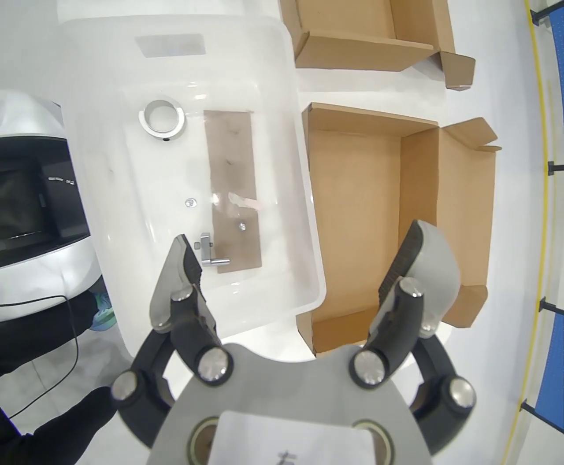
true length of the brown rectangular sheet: 21 cm
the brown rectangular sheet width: 6 cm
